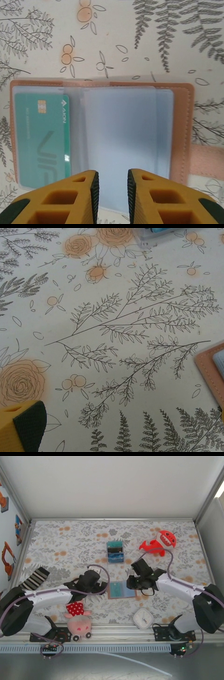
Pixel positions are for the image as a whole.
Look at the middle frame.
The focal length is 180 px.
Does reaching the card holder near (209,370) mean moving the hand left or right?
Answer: right
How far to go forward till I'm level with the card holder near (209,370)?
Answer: 0.053 m
